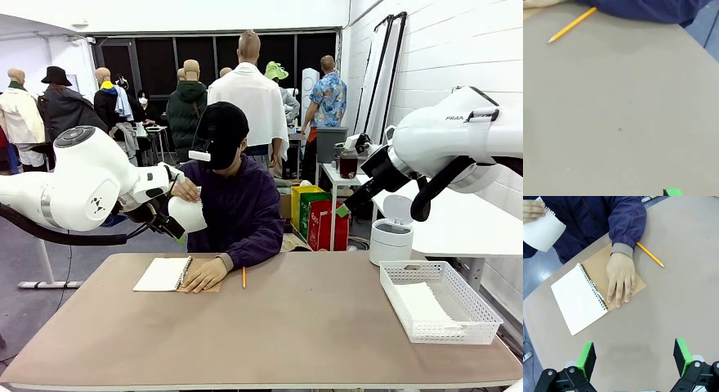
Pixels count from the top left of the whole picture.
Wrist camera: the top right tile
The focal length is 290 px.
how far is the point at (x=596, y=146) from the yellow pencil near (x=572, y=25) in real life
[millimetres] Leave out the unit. 246
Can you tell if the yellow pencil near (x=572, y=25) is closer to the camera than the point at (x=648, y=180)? No
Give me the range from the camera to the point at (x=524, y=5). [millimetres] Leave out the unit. 559
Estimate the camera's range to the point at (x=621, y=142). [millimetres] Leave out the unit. 497
